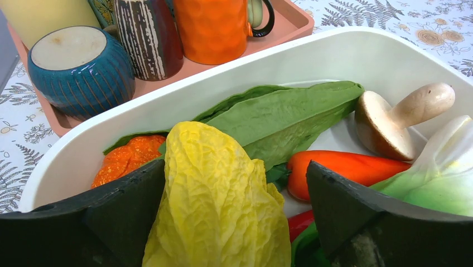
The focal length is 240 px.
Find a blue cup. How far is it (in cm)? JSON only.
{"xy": [79, 63], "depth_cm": 20.1}
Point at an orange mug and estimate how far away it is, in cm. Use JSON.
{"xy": [214, 26], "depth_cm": 25.6}
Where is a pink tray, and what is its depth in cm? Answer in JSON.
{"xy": [294, 21], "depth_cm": 34.3}
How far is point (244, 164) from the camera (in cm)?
12.6
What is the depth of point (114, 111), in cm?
17.8
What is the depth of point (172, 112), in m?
0.201
